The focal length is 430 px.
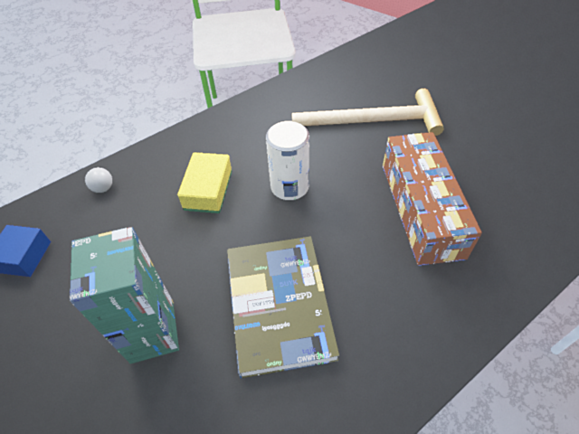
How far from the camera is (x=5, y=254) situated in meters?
0.639

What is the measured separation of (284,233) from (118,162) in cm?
35.3

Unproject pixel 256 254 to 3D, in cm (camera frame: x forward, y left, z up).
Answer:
(64.6, 4.9, -5.6)

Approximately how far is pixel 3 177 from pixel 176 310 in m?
1.944

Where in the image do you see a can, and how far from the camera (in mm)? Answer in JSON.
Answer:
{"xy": [289, 159], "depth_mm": 652}

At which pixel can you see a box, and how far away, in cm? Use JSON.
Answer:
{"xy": [123, 295], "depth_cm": 44.2}

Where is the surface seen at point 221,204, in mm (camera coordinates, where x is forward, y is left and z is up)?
(725, 115, 21)

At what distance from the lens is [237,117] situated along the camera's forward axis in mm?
870

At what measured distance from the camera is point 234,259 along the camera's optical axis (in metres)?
0.641

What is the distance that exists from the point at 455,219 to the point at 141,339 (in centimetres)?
44.9

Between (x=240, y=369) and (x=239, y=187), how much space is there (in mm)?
324

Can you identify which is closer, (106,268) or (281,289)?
(106,268)

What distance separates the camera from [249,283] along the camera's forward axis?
2.022 feet

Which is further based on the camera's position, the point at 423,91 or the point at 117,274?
the point at 423,91

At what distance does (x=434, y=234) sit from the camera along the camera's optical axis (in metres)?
0.596

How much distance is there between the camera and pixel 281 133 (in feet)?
2.155

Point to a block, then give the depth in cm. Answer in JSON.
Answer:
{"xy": [22, 250], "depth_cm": 64.3}

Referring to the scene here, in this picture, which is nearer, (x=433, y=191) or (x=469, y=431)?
(x=433, y=191)

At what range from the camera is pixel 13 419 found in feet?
1.749

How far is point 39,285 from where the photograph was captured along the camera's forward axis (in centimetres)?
64.8
